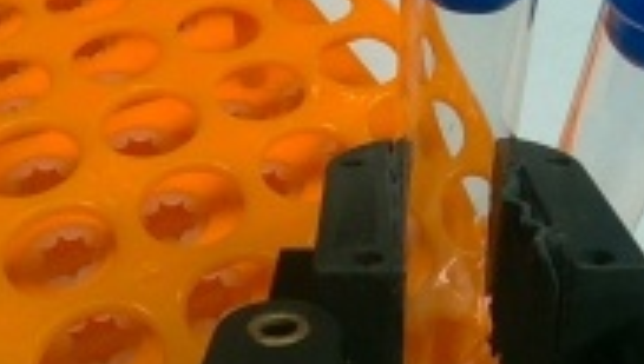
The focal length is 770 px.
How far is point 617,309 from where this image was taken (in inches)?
2.87

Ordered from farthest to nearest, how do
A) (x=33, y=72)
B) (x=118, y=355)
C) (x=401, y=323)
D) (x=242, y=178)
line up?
(x=33, y=72), (x=242, y=178), (x=118, y=355), (x=401, y=323)

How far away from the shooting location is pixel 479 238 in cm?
8.7

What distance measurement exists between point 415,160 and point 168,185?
69 millimetres

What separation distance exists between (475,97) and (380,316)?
24 millimetres

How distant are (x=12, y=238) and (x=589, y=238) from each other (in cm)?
9.5

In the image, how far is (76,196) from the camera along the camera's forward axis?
0.14 meters

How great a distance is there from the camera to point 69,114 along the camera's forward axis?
150 millimetres

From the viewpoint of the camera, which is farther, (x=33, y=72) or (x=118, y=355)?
(x=33, y=72)

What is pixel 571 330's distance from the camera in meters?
0.07

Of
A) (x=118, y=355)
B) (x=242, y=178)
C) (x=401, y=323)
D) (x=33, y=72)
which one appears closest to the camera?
(x=401, y=323)

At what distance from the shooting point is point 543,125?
0.727 ft

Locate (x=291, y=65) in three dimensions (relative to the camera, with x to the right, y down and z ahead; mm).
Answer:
(-6, -24, 161)

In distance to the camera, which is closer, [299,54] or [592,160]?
[592,160]

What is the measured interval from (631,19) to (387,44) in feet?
0.30

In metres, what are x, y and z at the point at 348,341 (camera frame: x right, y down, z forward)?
(0.003, 0.016, 0.077)

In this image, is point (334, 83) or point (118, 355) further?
point (334, 83)

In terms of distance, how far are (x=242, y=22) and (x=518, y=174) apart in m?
0.10

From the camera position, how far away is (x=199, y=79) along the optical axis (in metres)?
0.16

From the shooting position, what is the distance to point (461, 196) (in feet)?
0.27

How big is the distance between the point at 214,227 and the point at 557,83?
0.458 ft

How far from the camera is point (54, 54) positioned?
0.531 ft

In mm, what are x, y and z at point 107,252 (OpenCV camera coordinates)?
(-35, 12, 131)
